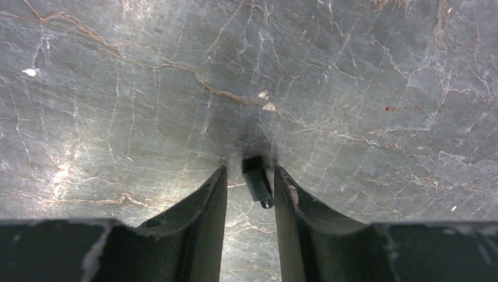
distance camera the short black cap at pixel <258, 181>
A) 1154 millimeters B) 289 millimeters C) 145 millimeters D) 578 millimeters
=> C) 145 millimeters
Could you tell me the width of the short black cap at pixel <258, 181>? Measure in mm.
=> 12 millimeters.
